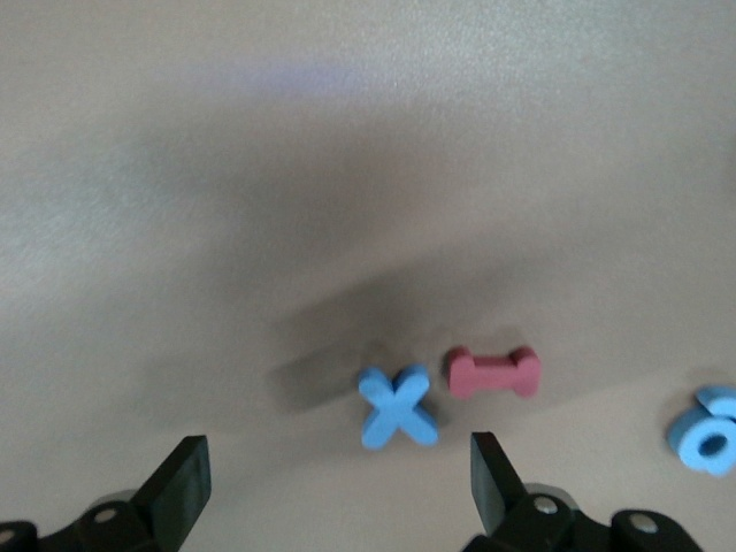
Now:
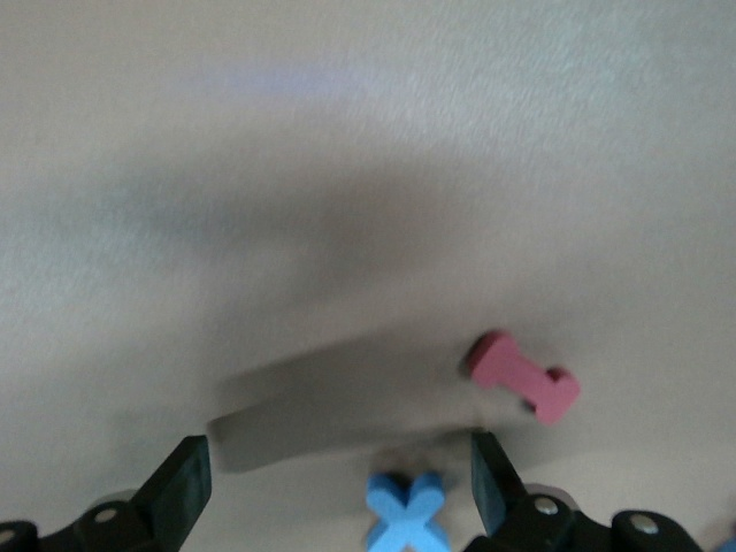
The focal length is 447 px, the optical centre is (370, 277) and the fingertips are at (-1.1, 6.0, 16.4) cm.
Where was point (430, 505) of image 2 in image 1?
[417, 390]
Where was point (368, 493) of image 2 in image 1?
[360, 384]
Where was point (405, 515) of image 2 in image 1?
[395, 400]
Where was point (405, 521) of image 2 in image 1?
[395, 406]
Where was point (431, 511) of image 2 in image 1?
[418, 395]
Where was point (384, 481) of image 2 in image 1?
[374, 372]
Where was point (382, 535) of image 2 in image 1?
[375, 419]
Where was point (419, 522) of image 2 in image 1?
[407, 406]
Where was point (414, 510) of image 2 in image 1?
[402, 395]
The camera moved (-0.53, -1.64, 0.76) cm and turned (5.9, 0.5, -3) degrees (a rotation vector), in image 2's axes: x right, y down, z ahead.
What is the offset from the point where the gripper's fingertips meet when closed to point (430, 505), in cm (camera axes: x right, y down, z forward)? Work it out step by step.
In image 1: (417, 390)
Lens distortion: small
With the camera's turn undone = (417, 390) rotated by (-5.9, -0.5, 3) degrees = (407, 443)
Parallax in y = 443 − 505 = -62 px
Pixels from centre = 443 − 277 = 166 px
Depth = (focal length × move down − pixels from centre × move ahead) / parallax = (447 × (-1.64) − 166 × 0.76) / (-62) = (-733.08 − 126.16) / (-62) = -859.24 / (-62) = 13.9 cm
Right of the camera = (x − centre x) × depth / focal length = (430 − 370) × 13.9 / 447 = 1.9 cm
Down from the camera = (y − centre y) × depth / focal length = (505 − 277) × 13.9 / 447 = 7.1 cm
From the fingertips = (right, down, depth) − fingertips = (1.9, 7.1, 13.9) − (-1.1, 6.0, 16.4) = (3.0, 1.1, -2.5) cm
Would the fingertips close on that exact spot? maybe
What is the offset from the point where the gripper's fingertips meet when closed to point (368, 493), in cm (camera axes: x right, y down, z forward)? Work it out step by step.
In image 1: (360, 384)
Lens distortion: small
With the camera's turn undone = (360, 384) rotated by (-5.9, -0.5, 3) degrees = (349, 433)
Parallax in y = 433 − 493 = -60 px
Pixels from centre = 433 − 277 = 156 px
Depth = (focal length × move down − pixels from centre × move ahead) / parallax = (447 × (-1.64) − 156 × 0.76) / (-60) = (-733.08 − 118.56) / (-60) = -851.64 / (-60) = 14.2 cm
Right of the camera = (x − centre x) × depth / focal length = (368 − 370) × 14.2 / 447 = -0.1 cm
Down from the camera = (y − centre y) × depth / focal length = (493 − 277) × 14.2 / 447 = 6.9 cm
From the fingertips = (right, down, depth) − fingertips = (-0.1, 6.9, 14.2) − (-1.1, 6.0, 16.4) = (1.0, 0.9, -2.2) cm
Would the fingertips close on that exact spot? yes
